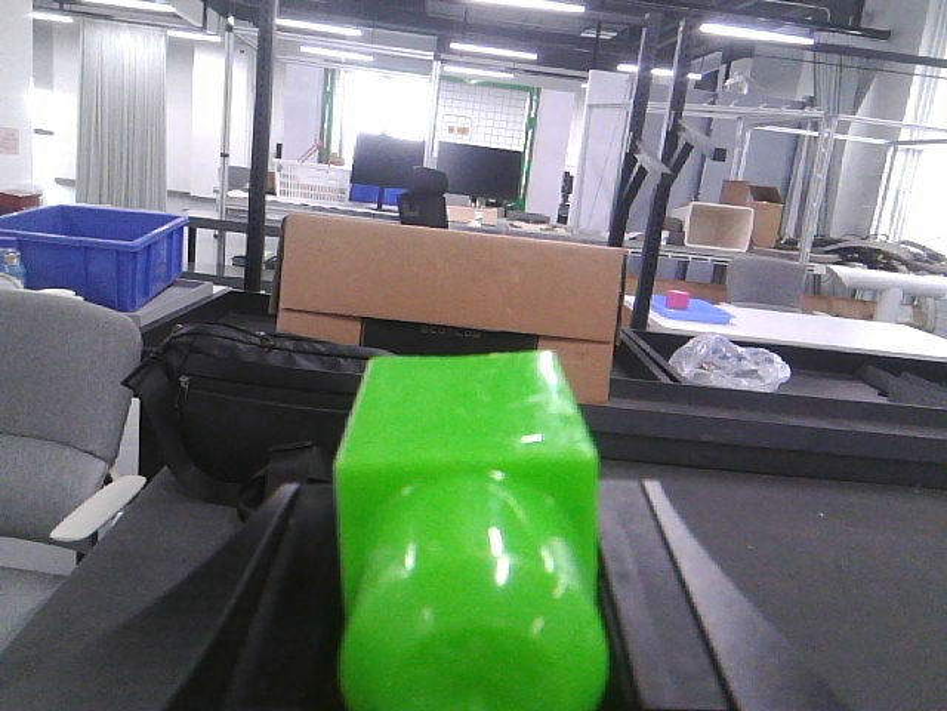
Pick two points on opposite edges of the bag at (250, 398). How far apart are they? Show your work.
Real span ≈ 18.7 cm
Opposite edges: (233, 504), (261, 334)
Apparent span = sqrt((261 - 233)^2 + (504 - 334)^2) = 172 px
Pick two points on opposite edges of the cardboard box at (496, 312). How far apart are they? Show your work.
Real span ≈ 44.4 cm
Opposite edges: (281, 286), (616, 327)
Apparent span = sqrt((616 - 281)^2 + (327 - 286)^2) = 337 px
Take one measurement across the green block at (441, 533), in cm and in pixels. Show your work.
Real span ≈ 2.9 cm
Opposite edges: (341, 537), (597, 529)
Apparent span = sqrt((597 - 341)^2 + (537 - 529)^2) = 256 px
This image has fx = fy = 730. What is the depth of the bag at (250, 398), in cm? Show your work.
Depth = focal length * real span / apparent span = 730 * 18.7 / 172 = 79.4 cm
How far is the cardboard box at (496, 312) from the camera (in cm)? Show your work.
Depth = focal length * real span / apparent span = 730 * 44.4 / 337 = 96.2 cm
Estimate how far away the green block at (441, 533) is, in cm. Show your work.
Depth = focal length * real span / apparent span = 730 * 2.9 / 256 = 8.3 cm
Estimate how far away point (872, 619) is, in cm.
68.1
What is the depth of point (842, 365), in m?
1.950
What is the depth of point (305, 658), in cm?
8.0
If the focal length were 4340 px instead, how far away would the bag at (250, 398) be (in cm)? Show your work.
Depth = focal length * real span / apparent span = 4340 * 18.7 / 172 = 471.8 cm
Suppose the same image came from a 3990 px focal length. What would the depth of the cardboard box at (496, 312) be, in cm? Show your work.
Depth = focal length * real span / apparent span = 3990 * 44.4 / 337 = 525.7 cm
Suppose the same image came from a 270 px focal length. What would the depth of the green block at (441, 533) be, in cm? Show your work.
Depth = focal length * real span / apparent span = 270 * 2.9 / 256 = 3.1 cm
